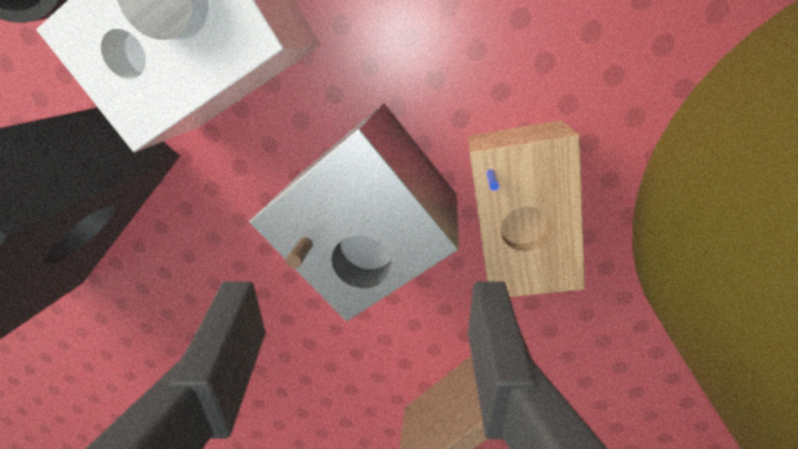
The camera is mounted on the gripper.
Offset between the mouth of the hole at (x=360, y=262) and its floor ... 0.018 meters
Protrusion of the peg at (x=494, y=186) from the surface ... 0.019 meters
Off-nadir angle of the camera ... 25 degrees
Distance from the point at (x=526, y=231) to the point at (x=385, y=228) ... 0.080 meters
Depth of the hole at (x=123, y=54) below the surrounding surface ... 0.015 meters
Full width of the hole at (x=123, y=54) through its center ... 0.020 meters
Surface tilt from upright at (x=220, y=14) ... 90 degrees
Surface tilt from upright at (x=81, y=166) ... 0 degrees
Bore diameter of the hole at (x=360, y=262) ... 0.027 meters
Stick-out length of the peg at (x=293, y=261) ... 0.016 meters
